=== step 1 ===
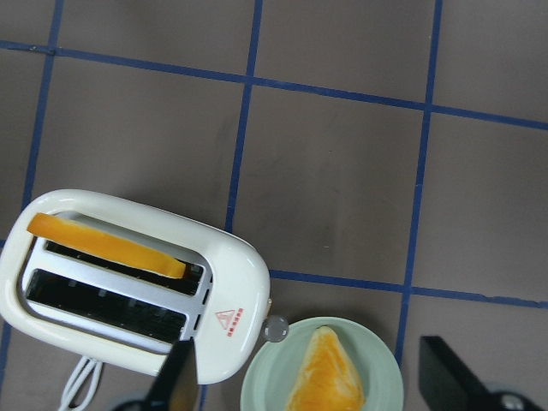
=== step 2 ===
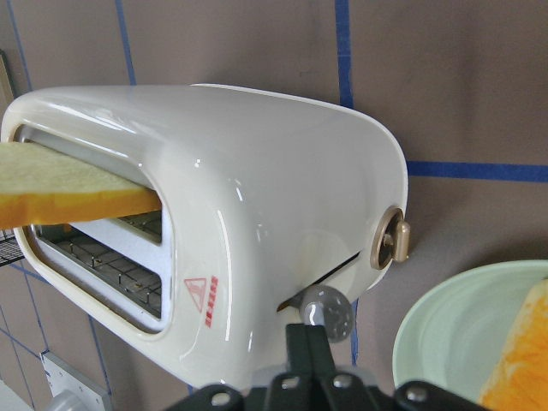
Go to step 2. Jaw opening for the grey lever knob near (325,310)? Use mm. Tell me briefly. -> Close to 15 millimetres.
